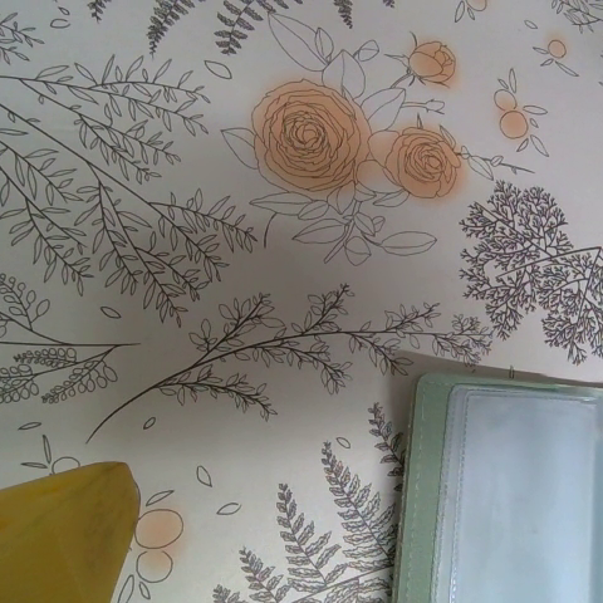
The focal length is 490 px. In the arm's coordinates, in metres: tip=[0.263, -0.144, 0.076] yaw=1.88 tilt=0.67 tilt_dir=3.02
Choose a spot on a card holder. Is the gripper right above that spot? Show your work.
Card holder: pixel (530, 533)
Where the gripper would land: (312, 441)
Gap right in the image ≈ 0.074 m
Gap up in the image ≈ -0.034 m
Image right, in the arm's axes = (cos(yaw), sin(yaw)) = (cos(1.88), sin(1.88)) = (-0.304, 0.953)
Image up, in the arm's axes = (-sin(yaw), cos(yaw)) = (-0.953, -0.304)
Move = gap right × image right + gap up × image up = 0.074 × (-0.304, 0.953) + (-0.034) × (-0.953, -0.304) = (0.010, 0.081) m
Goal = tip + move = (0.263, -0.144) + (0.010, 0.081) = (0.273, -0.063) m
Distance to move = √(0.010² + 0.081²) = 0.082 m
Lined up (within 0.02 m)? 0.082 ≥ 0.02, so no
